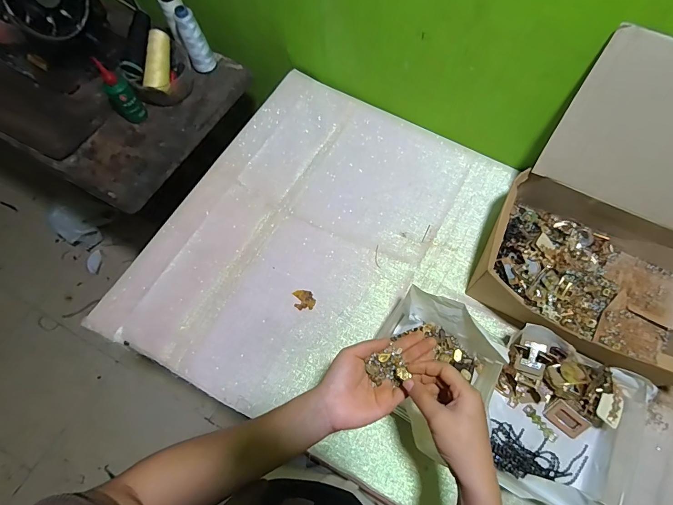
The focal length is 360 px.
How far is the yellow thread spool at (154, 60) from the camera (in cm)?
67.5
